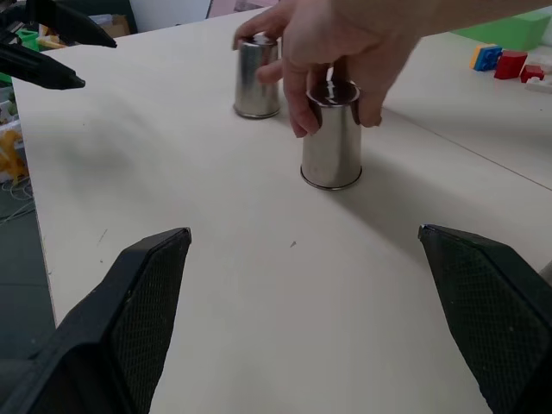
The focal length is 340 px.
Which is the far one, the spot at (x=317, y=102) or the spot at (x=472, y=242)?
The spot at (x=317, y=102)
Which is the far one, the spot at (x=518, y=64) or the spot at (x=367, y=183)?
The spot at (x=518, y=64)
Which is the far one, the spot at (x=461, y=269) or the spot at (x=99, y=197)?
The spot at (x=99, y=197)
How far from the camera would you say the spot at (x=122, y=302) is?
~2.4 inches
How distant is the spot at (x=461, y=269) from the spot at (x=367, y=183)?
~9.0 inches
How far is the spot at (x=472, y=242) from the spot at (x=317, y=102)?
~7.5 inches
